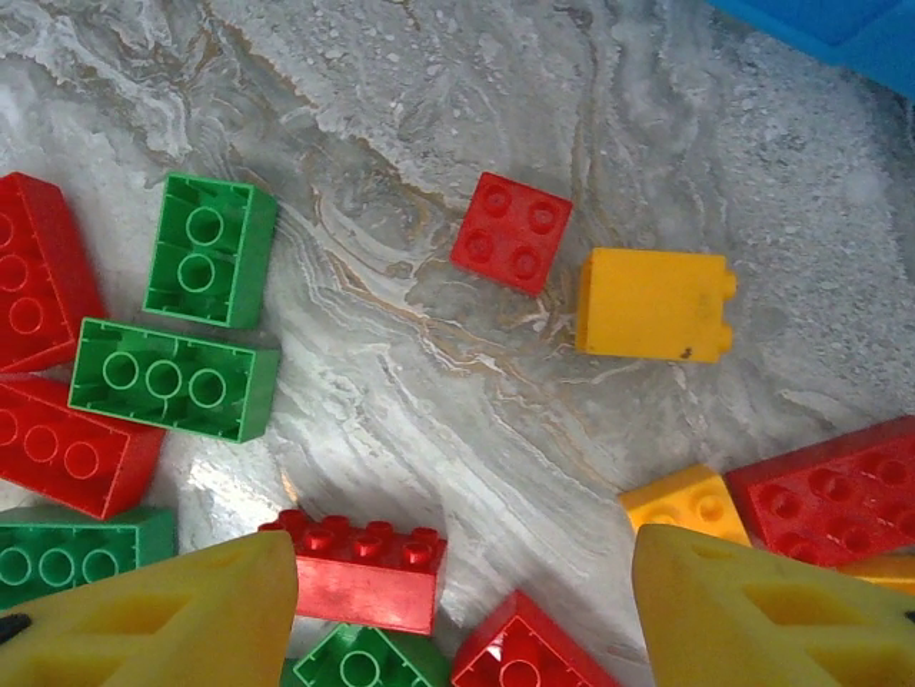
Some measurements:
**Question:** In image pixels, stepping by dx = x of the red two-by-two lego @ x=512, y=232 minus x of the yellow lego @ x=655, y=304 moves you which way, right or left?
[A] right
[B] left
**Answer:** [B] left

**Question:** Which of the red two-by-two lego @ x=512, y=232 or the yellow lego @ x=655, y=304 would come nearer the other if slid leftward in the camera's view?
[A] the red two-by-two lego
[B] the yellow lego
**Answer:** [B] the yellow lego

